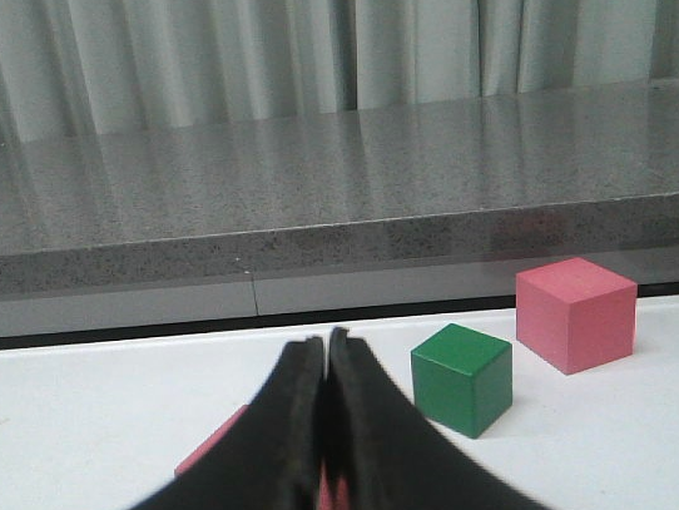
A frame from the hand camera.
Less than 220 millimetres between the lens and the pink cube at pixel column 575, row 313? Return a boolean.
False
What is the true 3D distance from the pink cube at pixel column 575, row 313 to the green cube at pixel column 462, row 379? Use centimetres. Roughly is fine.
11 centimetres
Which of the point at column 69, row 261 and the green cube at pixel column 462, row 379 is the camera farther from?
The point at column 69, row 261
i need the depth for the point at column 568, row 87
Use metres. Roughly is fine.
1.10 metres
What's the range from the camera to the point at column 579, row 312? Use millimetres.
438 millimetres
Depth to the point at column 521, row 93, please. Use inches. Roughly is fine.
42 inches
